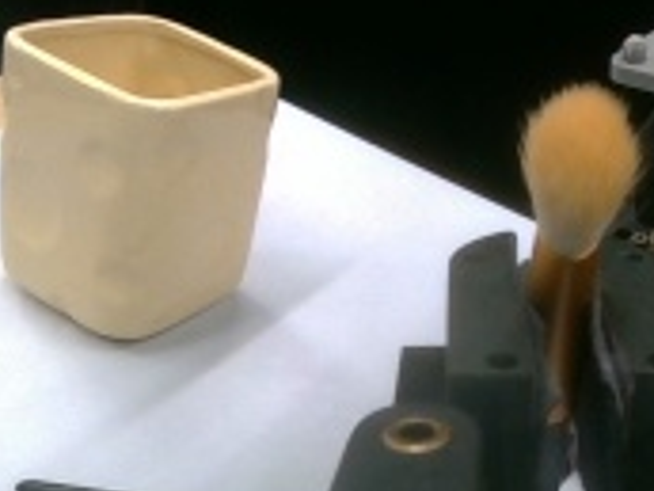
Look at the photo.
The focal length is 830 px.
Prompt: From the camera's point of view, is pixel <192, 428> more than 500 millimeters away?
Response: nope

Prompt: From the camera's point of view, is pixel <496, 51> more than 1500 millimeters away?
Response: nope

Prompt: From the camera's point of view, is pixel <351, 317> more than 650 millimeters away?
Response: nope

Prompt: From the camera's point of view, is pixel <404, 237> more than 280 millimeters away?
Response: yep

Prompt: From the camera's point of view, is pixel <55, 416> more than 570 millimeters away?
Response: nope

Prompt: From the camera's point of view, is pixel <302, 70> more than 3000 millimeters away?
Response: nope

